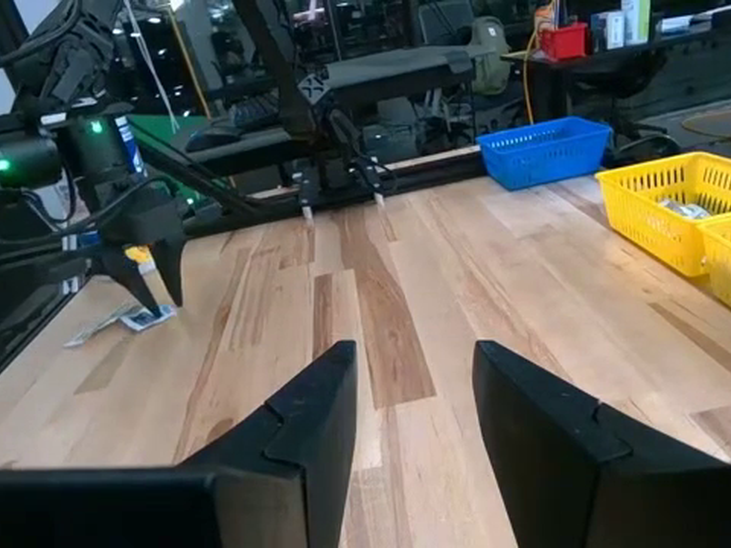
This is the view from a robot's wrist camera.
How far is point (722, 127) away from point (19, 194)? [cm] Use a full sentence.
The 3D distance between point (722, 127) and point (19, 194) comes to 420.5 cm.
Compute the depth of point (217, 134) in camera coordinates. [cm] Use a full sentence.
As far as I can tell, point (217, 134) is 107.2 cm from the camera.
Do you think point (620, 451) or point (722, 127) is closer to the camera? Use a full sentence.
Measured from the camera, the closer of point (620, 451) and point (722, 127) is point (620, 451).
